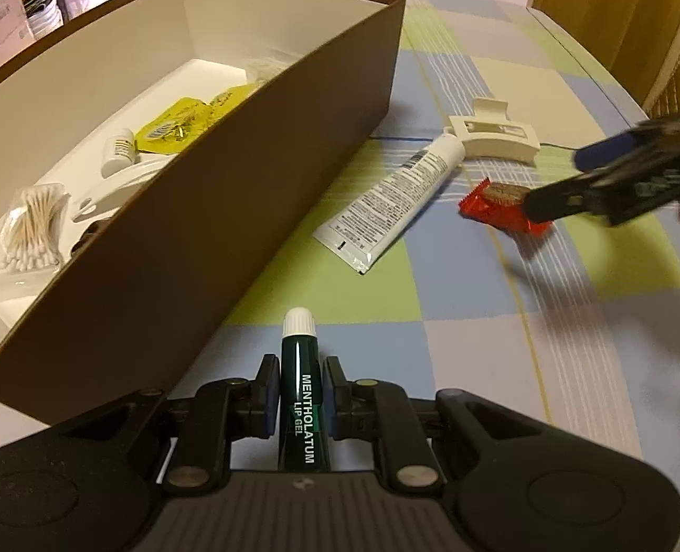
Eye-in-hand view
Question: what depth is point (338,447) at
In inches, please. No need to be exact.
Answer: 7 inches.

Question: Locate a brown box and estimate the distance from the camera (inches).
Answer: (218,229), 7 inches

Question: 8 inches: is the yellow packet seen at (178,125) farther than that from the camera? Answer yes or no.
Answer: Yes.

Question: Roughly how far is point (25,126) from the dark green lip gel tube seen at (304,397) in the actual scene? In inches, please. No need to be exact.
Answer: 12 inches.

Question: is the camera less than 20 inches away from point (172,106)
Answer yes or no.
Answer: Yes.

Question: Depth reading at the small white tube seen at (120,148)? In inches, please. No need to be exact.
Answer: 10 inches.

